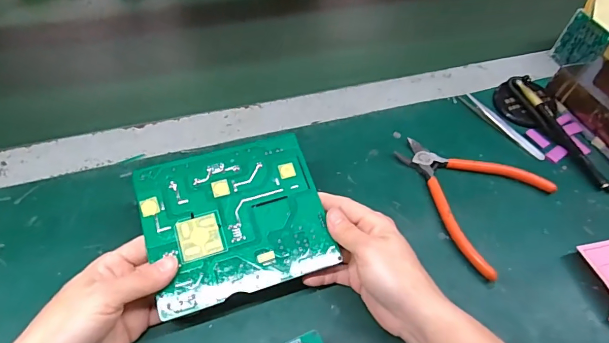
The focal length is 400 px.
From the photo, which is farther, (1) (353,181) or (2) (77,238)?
(1) (353,181)

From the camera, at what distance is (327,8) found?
60.4cm

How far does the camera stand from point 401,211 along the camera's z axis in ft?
1.208

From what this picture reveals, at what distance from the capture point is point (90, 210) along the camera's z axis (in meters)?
0.345

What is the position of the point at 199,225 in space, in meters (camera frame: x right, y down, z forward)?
(-0.077, 0.040, 0.295)

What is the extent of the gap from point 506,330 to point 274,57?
1.512 feet

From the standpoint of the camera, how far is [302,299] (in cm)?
31.3

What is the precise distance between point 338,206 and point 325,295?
2.83 inches

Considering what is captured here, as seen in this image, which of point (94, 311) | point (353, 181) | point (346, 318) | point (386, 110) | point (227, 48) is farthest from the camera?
point (227, 48)

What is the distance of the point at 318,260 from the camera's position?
0.969 feet

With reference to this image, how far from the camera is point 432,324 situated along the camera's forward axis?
25.0 cm

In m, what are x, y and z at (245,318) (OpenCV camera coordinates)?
(-0.045, 0.111, 0.302)

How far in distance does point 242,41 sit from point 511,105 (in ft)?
1.205

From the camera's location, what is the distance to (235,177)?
0.315 metres

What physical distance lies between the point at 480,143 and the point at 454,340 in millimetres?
246

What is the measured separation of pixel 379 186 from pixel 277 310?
0.151 meters

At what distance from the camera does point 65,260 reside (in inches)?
12.64

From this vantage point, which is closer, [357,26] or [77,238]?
[77,238]

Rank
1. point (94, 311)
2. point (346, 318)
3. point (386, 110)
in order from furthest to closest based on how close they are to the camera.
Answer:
point (386, 110)
point (346, 318)
point (94, 311)

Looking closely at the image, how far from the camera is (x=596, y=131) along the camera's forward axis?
429mm

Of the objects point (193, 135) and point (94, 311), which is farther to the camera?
point (193, 135)

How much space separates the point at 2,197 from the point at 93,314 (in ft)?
0.620

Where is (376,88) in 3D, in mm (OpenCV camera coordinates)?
(84, -97, 469)
